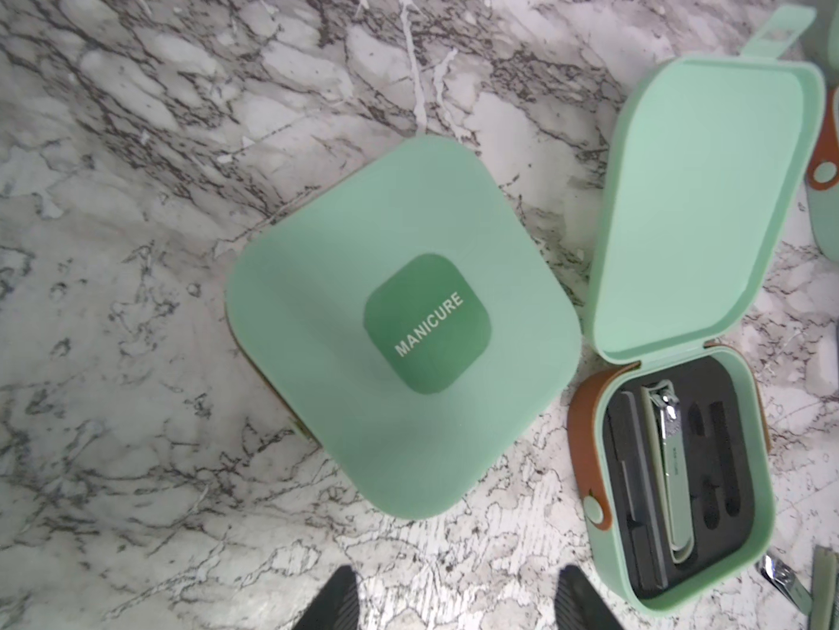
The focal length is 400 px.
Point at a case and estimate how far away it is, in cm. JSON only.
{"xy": [718, 122], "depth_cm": 14.1}
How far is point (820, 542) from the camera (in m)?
0.25
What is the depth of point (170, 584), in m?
0.13
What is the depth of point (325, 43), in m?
0.16
